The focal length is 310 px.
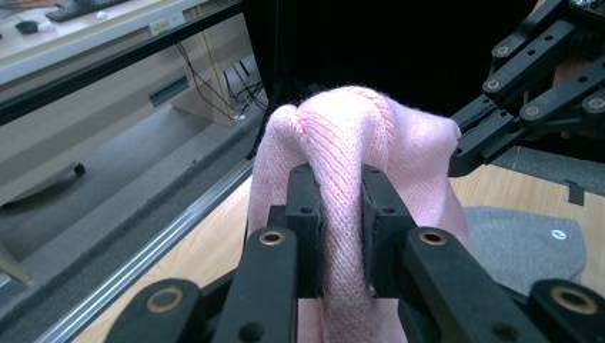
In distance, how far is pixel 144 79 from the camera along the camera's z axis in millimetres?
1333

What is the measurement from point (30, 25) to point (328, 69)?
3.966 ft

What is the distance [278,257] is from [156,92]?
1534mm

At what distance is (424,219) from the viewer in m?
0.129

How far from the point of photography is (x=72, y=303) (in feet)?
3.663

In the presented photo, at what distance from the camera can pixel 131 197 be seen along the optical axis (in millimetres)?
1470

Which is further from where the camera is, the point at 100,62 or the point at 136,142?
the point at 136,142

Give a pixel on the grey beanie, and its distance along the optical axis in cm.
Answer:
(524, 242), 46.2 cm

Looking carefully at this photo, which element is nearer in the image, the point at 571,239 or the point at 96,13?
the point at 571,239

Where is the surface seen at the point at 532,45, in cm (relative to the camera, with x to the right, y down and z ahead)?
(12.3, -6.8, 16.4)

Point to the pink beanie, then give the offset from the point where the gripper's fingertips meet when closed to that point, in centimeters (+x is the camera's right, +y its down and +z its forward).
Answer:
[346, 215], offset (0.3, 0.5, -2.5)

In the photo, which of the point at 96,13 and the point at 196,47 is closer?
the point at 96,13

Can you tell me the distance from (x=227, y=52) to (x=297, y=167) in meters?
1.720

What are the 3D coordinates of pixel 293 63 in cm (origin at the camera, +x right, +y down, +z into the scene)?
(-4.9, -53.6, 153.6)

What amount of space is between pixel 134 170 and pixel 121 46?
0.665 meters

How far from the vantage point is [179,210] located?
4.527 feet

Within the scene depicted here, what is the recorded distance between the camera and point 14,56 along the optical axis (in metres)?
0.967

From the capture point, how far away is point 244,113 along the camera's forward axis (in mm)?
1911

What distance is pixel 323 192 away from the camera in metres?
0.092
